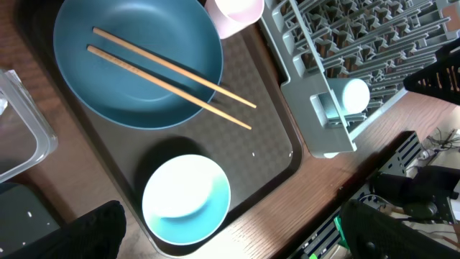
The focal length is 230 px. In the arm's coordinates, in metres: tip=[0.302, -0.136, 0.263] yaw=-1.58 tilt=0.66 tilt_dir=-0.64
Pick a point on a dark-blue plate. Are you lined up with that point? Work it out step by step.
Dark-blue plate: pixel (167, 26)
Where the gripper would land, going straight down: (153, 163)
Offset right in the image ≈ 0.013 m
Offset up in the image ≈ 0.203 m
Image right, in the arm's axes = (cos(yaw), sin(yaw)) = (cos(-1.58), sin(-1.58)) = (-0.009, -1.000)
Image up, in the arm's axes = (-sin(yaw), cos(yaw)) = (1.000, -0.009)
Move = offset right × image right + offset up × image up = 0.013 × (-0.009, -1.000) + 0.203 × (1.000, -0.009) = (0.203, -0.015) m
Target = tip + move = (0.302, -0.136) + (0.203, -0.015) = (0.505, -0.151) m
Length of the move = √(0.203² + (-0.015)²) = 0.204 m
Lined up (within 0.02 m)? 0.204 ≥ 0.02, so no
